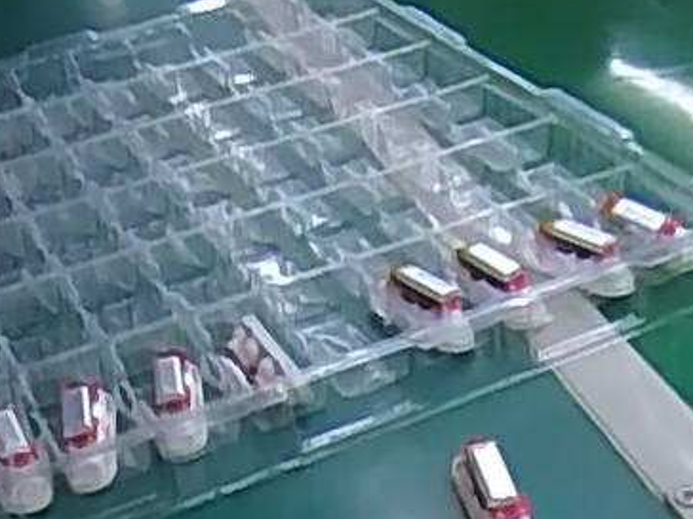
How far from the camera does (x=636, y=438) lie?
0.54m

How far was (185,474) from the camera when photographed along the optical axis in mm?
523

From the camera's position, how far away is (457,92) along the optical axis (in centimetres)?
78.7

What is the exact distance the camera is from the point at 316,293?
629mm

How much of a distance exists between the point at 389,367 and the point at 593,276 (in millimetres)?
112

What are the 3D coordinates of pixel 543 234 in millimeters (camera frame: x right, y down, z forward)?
(100, -12, 636)

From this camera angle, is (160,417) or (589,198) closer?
(160,417)

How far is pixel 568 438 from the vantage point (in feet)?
1.79

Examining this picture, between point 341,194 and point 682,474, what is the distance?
0.27 m

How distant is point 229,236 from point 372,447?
0.628ft

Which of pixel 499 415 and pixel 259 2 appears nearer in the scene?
pixel 499 415

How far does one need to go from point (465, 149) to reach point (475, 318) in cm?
17.3

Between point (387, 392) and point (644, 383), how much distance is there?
0.382 feet

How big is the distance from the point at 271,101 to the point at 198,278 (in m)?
0.21

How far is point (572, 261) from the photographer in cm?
61.6

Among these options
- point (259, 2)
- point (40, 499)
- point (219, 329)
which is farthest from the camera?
point (259, 2)

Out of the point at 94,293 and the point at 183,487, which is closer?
the point at 183,487

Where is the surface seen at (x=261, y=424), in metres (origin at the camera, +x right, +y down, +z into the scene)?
(-0.038, 0.074, 0.547)

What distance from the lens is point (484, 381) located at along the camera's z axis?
1.874ft

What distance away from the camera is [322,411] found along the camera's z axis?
55.3 centimetres

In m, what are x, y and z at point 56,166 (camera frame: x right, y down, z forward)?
(-0.182, -0.059, 0.760)

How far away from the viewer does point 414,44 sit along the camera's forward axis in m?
0.85

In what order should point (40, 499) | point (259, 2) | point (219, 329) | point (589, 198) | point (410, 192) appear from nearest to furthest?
1. point (40, 499)
2. point (219, 329)
3. point (589, 198)
4. point (410, 192)
5. point (259, 2)
